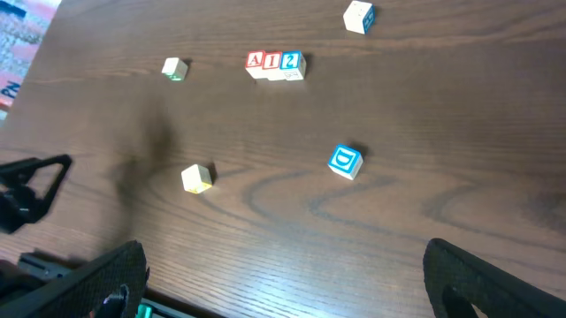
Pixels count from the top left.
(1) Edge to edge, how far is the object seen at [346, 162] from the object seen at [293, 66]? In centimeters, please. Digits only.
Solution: 13.5
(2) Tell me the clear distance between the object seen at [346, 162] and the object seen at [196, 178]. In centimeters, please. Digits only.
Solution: 18.6
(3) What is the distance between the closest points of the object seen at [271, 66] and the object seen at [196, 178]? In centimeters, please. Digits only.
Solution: 16.8
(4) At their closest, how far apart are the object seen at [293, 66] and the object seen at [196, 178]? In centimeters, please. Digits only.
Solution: 18.2
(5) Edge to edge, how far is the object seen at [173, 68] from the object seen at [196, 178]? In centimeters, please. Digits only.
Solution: 19.7
